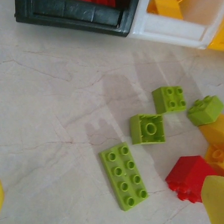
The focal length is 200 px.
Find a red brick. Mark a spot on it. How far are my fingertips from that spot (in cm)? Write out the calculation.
Where the fingertips would meet: pixel (102, 187), depth ≈ 9.3 cm
Red brick: pixel (189, 178), depth ≈ 20.7 cm
Ahead = object depth - fingertip depth = 20.7 - 9.3 = 11.4 cm
Right of the fingertips ≈ 9.3 cm
Down from the fingertips ≈ 3.4 cm
Total distance = √(ahead² + right² + down²) = √(11.4² + 9.3² + 3.4²) = 15.1 cm
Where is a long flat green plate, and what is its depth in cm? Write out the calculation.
Pixel: (123, 175)
Opposite edges: (111, 147), (135, 205)
Span in pixels = √((135 - 111)² + (205 - 147)²) = 63 px
Physical span ≈ 6.1 cm
Depth = focal length · physical span / span in pixels = 200 · 6.1 / 63 = 19.4 cm
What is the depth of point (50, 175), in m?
0.189
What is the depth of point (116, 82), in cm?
24.0
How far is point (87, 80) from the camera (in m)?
0.227
